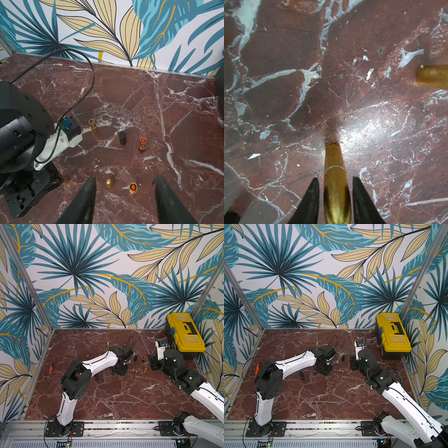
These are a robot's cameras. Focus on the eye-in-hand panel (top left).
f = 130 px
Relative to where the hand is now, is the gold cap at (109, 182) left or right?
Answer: Left
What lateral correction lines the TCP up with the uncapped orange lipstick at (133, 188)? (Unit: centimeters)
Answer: 1.8 cm right
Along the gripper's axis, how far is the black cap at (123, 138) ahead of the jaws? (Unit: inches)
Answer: 8.3 in
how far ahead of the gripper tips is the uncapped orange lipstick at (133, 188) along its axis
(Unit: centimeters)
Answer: 10.9 cm
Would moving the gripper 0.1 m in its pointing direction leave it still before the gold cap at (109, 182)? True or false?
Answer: True
